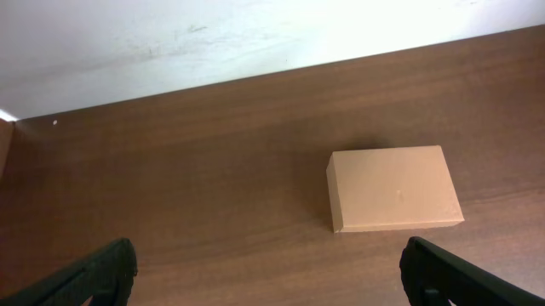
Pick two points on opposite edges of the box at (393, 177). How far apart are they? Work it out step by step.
Real size ≈ 14.0 cm
Edge pixels: (392, 149), (397, 228)
Apparent size = sqrt((397 - 392)^2 + (228 - 149)^2) = 79 px
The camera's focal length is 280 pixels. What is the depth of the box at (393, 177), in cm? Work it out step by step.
Depth = focal length * real size / apparent size = 280 * 14.0 / 79 = 49.6 cm
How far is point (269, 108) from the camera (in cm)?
66.9
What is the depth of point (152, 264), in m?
0.53
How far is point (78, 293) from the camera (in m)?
0.07
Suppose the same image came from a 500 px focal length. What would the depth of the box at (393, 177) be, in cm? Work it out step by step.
Depth = focal length * real size / apparent size = 500 * 14.0 / 79 = 88.6 cm
